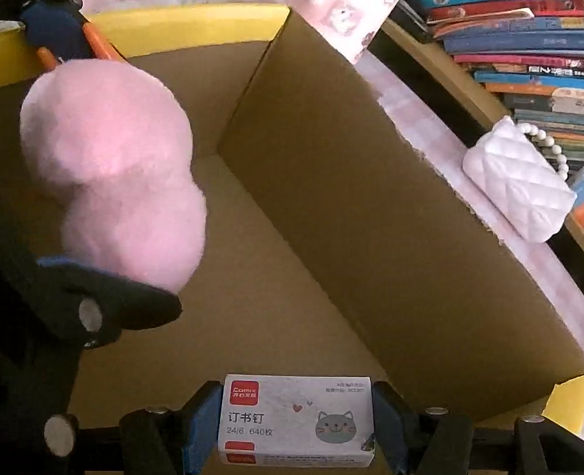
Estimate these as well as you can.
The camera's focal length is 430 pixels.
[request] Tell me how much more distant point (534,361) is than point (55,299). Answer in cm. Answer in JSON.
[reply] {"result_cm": 9.8}
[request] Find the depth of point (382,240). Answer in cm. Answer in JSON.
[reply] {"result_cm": 21.3}
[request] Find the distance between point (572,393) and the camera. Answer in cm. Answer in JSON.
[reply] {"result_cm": 15.1}
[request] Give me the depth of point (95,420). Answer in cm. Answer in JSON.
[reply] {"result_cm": 16.9}
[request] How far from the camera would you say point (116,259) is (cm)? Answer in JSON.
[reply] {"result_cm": 10.4}
